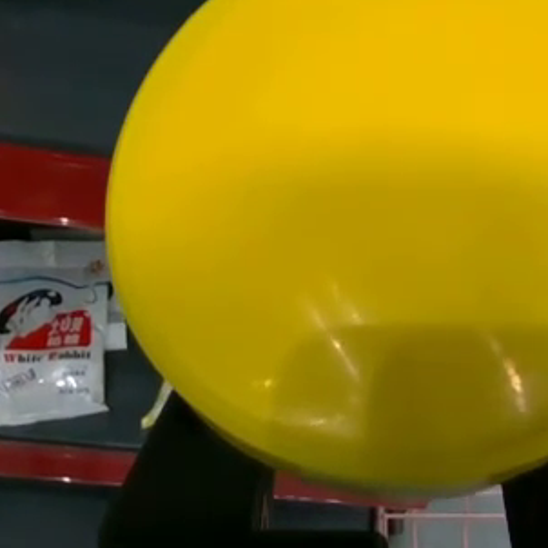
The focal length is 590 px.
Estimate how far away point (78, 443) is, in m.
0.641
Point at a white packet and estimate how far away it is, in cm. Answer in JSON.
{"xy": [42, 383], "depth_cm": 64.8}
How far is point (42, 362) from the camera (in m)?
0.655
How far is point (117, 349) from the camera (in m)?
0.693
